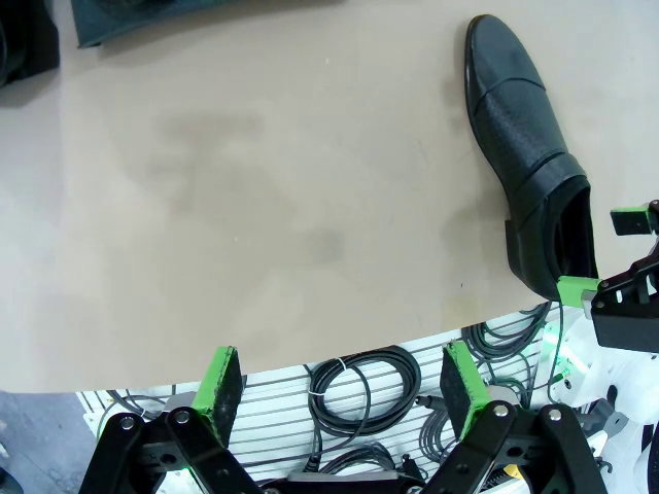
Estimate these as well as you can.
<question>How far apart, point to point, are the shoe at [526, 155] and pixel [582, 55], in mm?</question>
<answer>Somewhere around 193 mm.</answer>
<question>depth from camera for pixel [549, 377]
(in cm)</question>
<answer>That's 61.1 cm.</answer>
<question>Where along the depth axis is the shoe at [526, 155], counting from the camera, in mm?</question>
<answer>It's 266 mm away.</answer>
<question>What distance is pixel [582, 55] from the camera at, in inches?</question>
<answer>Estimated at 12.0 in.</answer>
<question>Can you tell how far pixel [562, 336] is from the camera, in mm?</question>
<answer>Depth: 591 mm.</answer>
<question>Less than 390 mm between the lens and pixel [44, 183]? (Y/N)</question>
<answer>Y.</answer>
